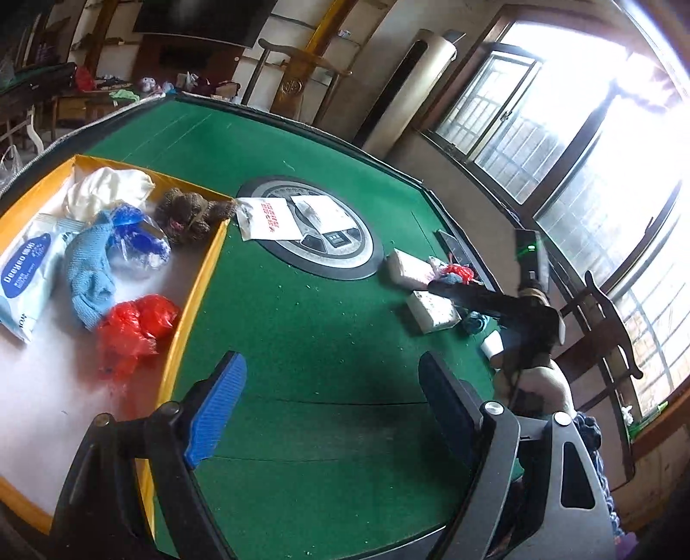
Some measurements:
Prompt: Please report the distance between the lens and the spot at (x=431, y=334).
Response: Roughly 33cm

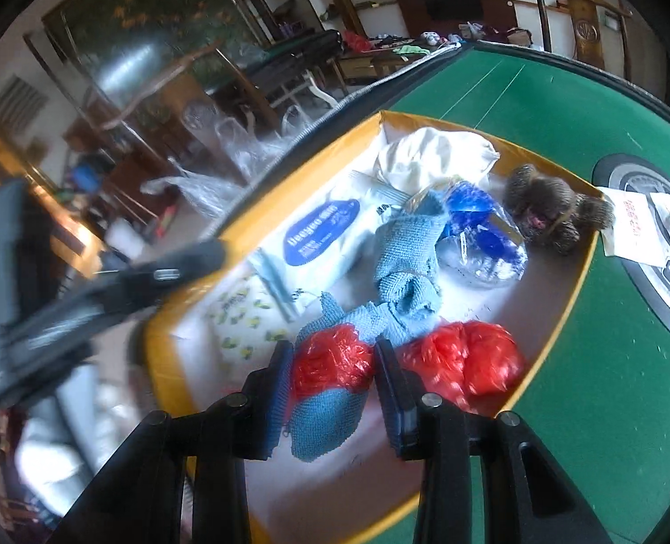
Prompt: Please report the distance between the lens and the spot at (x=337, y=274).
Response: Roughly 19cm

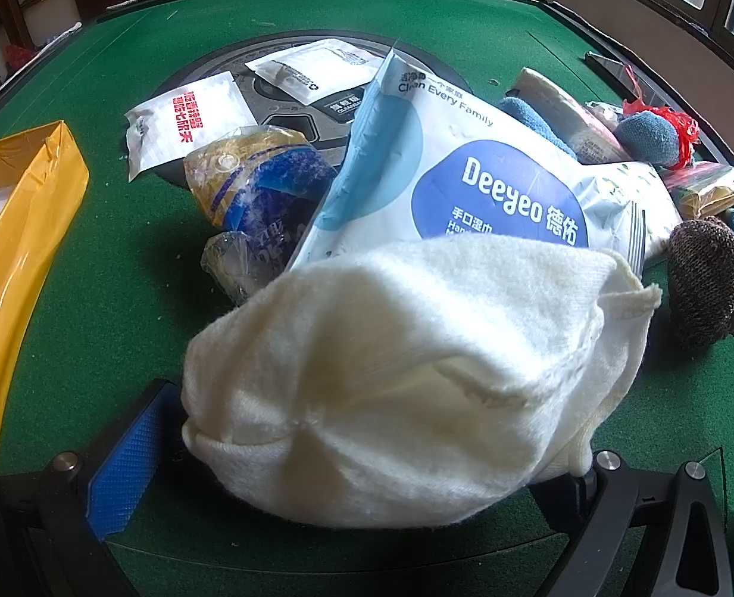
Prompt: Please report the distance between the lens and the spot at (x=356, y=93).
Response: Roughly 20cm

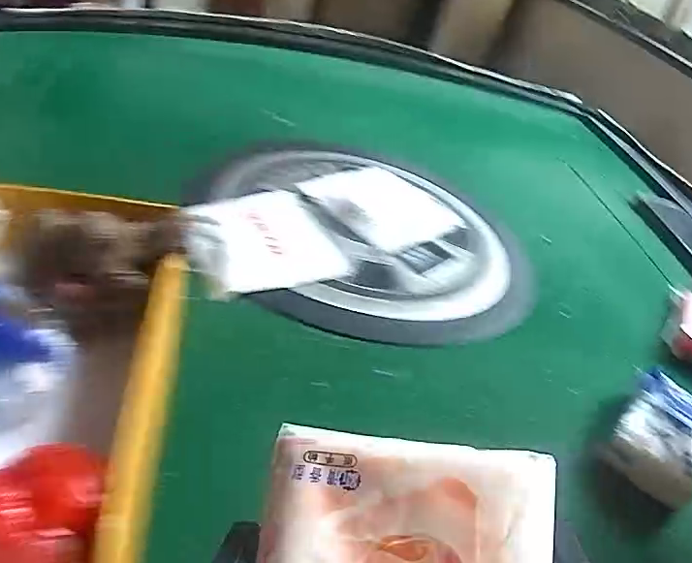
Prompt: Please report the distance between the lens and the spot at (x=199, y=63).
Response: Roughly 58cm

